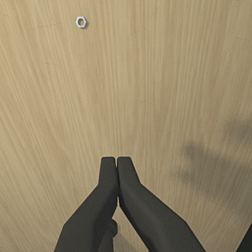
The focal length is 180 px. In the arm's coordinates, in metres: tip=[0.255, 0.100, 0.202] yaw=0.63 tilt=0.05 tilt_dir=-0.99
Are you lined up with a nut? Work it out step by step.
Nut: at (77, 23)
Spot straight below the gripper: (105, 78)
Error right in the picture ≈ -0.040 m
Error up in the picture ≈ 0.079 m
Picture right, in the arm's axes = (cos(yaw), sin(yaw)) = (cos(0.63), sin(0.63)) = (0.808, 0.589)
Picture up, in the arm's axes = (-sin(yaw), cos(yaw)) = (-0.589, 0.808)
Move = error right · picture right + error up · picture up = -0.040 · (0.808, 0.589) + 0.079 · (-0.589, 0.808) = (-0.079, 0.040) m
Goal = tip + move = (0.255, 0.100) + (-0.079, 0.040) = (0.176, 0.140) m
Length of the move = √((-0.079)² + 0.040²) = 0.089 m
Lined up (within 0.02 m)? 0.089 ≥ 0.02, so no
